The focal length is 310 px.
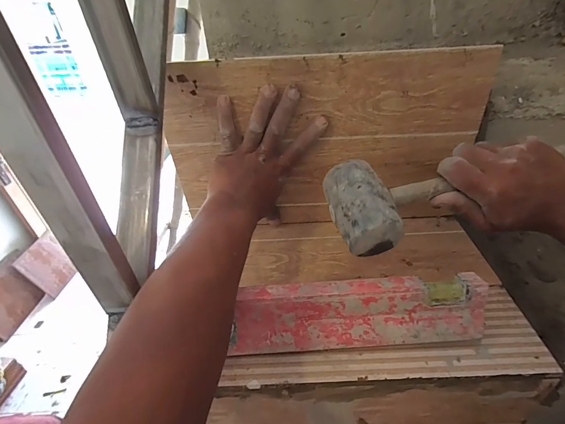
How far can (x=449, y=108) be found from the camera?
1.163 feet

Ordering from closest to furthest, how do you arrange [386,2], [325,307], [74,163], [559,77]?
[74,163] → [325,307] → [559,77] → [386,2]

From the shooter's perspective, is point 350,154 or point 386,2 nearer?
point 350,154

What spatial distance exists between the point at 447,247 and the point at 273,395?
28.4 cm

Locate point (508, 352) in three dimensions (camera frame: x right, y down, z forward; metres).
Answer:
(0.215, 0.134, 0.280)

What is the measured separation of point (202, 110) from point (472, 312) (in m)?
0.366

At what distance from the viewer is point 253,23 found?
21.47 inches

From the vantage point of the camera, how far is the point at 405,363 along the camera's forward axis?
28.5 cm

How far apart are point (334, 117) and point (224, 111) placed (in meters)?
0.133

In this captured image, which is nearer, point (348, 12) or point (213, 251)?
point (213, 251)

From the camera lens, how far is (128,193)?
29.1 cm

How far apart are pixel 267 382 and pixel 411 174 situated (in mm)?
308

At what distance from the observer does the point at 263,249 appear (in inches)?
16.89

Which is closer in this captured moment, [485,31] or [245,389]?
[245,389]

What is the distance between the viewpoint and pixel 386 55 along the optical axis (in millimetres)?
329

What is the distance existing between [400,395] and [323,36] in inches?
22.08

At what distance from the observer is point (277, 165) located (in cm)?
38.6

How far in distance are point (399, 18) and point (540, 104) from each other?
28.9 cm

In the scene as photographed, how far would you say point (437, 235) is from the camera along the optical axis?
0.424 metres

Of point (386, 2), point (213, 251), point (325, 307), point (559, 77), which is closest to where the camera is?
point (213, 251)

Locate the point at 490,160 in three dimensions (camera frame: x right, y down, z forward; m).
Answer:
(0.202, -0.050, 0.282)

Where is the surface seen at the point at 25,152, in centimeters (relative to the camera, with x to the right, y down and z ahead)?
(-14.4, -3.4, 18.3)

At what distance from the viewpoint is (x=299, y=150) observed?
37.9 cm
